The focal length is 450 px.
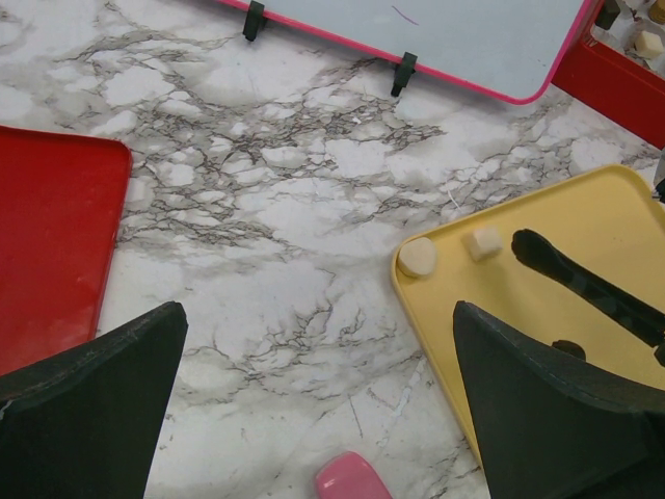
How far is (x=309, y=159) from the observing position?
1.344 feet

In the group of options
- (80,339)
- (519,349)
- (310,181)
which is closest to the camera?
(519,349)

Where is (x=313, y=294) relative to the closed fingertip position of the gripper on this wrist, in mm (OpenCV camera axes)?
(-11, 16, 216)

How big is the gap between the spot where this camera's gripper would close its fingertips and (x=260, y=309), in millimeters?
212

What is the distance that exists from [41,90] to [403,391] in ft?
1.293

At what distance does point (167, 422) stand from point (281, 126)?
10.44 inches

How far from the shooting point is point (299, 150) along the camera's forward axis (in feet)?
1.350

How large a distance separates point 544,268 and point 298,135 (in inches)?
9.43

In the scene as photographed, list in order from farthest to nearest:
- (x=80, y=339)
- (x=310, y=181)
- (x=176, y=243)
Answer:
(x=310, y=181) → (x=176, y=243) → (x=80, y=339)

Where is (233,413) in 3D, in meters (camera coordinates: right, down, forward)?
(-0.071, 0.118, 0.323)

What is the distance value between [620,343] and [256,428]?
0.328 metres

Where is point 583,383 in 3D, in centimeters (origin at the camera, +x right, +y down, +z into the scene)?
(4.5, 2.4, 7.9)

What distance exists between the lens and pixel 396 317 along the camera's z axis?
0.371m

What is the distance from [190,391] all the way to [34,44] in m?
0.336

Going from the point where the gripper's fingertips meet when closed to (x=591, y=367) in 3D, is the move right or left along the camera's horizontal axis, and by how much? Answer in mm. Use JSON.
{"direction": "right", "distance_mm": 58}

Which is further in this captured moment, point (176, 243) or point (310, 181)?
point (310, 181)

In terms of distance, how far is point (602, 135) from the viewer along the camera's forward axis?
0.491 m

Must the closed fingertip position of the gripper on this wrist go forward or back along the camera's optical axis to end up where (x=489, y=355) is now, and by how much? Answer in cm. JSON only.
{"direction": "back", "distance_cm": 3.5}

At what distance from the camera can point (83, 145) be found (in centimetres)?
37.2

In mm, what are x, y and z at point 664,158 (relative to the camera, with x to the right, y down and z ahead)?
(152, -42, 202)

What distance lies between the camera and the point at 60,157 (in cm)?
36.6

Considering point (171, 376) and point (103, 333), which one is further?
point (103, 333)

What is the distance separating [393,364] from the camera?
0.357m

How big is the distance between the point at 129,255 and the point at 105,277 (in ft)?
0.079

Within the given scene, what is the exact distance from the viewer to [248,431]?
1.050 ft

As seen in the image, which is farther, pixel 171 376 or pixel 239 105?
pixel 239 105

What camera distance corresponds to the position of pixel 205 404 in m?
0.321
